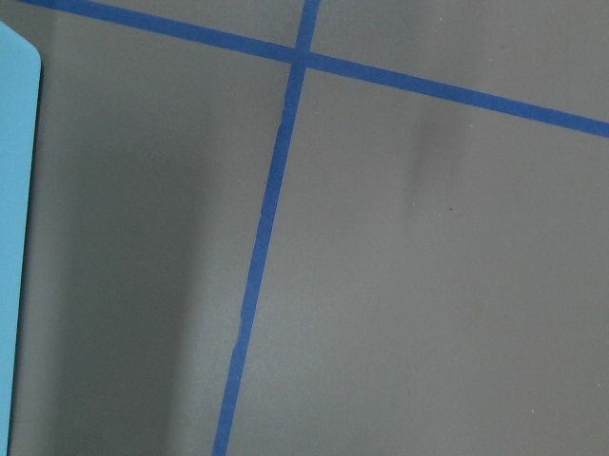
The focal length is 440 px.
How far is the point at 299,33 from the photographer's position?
0.967 feet

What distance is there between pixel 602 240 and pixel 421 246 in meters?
0.14

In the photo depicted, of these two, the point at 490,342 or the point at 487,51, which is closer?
the point at 487,51

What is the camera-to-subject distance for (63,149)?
0.29 meters

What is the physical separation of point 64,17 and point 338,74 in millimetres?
182

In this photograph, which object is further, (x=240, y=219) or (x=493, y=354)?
(x=493, y=354)

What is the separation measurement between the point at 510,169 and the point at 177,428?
30.8 centimetres

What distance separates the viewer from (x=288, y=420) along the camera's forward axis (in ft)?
1.08

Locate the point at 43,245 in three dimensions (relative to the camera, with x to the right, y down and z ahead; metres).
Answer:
(-0.178, 0.013, 0.299)

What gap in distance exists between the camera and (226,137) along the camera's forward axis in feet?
0.98

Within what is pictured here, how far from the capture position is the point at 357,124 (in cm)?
30.5

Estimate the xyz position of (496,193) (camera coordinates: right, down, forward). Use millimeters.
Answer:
(139, -24, 318)

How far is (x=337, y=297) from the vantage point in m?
0.32

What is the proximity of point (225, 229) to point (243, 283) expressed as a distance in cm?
4.1

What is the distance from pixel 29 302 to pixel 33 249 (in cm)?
3.8

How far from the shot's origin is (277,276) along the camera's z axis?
314mm

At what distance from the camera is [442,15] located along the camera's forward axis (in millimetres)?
300

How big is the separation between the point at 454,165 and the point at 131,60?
0.761 feet

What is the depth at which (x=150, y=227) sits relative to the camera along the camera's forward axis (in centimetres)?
30.3

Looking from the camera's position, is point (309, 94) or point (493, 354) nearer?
point (309, 94)

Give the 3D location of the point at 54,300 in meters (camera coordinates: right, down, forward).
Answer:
(-0.174, 0.052, 0.304)
